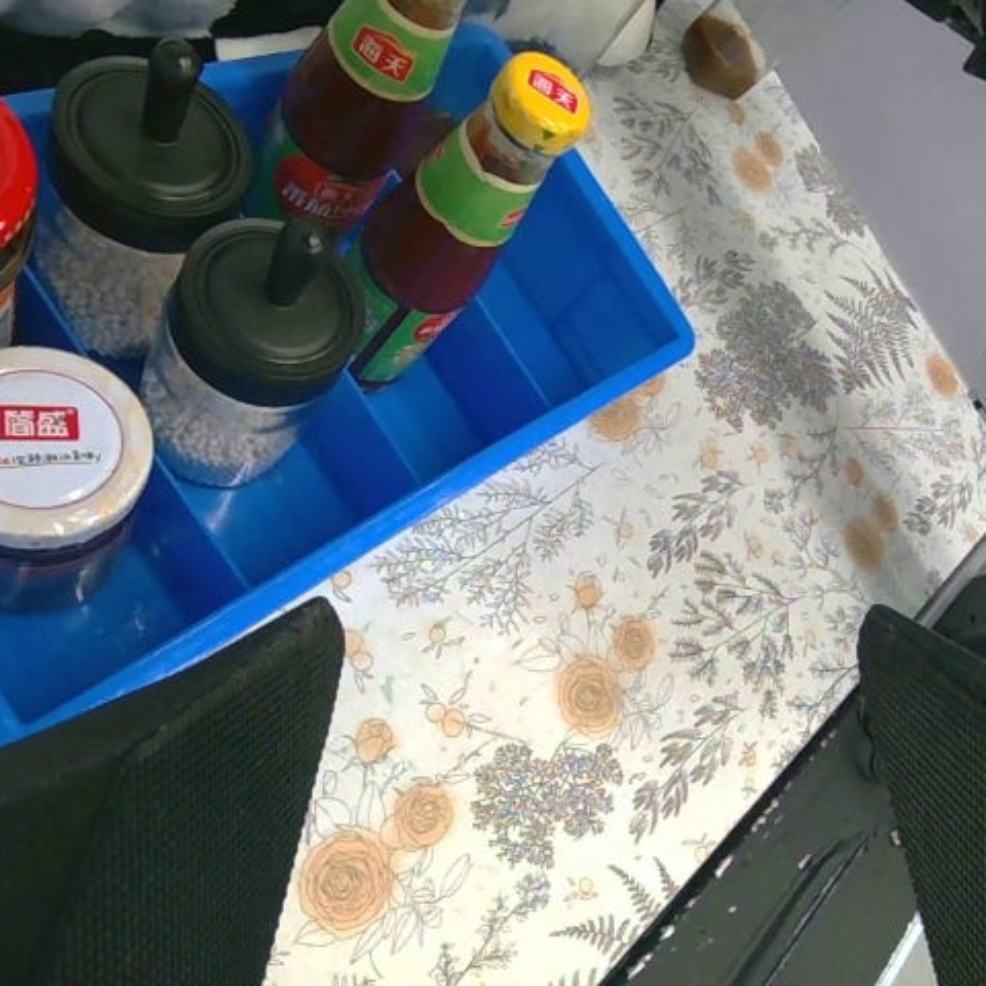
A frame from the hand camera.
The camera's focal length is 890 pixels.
Question: Estimate depth: the blue plastic tray seen at (570, 329).
(1) 97 centimeters (2) 50 centimeters (3) 26 centimeters
Answer: (2) 50 centimeters

Question: would 4.5 centimeters of forward travel leave the gripper short of the white-lidded jar seen at (31, 446)
(1) Yes (2) No
Answer: (1) Yes

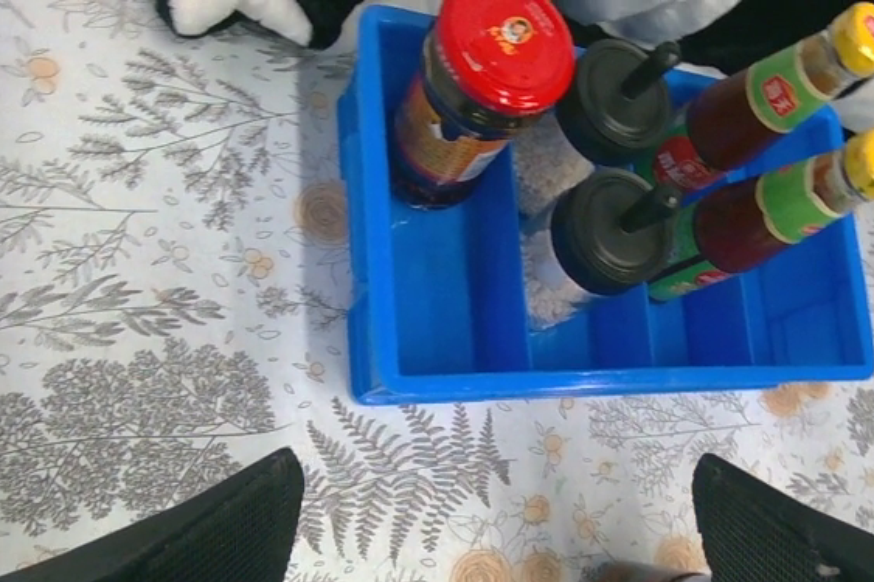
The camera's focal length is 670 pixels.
Question: Estimate depth: the blue plastic tray seen at (769, 329).
(1) 52 centimeters (2) 36 centimeters
Answer: (1) 52 centimeters

Question: would 44 centimeters of forward travel leave the gripper short of the red-lidded jar seen at (489, 81)
(1) Yes (2) No
Answer: (2) No

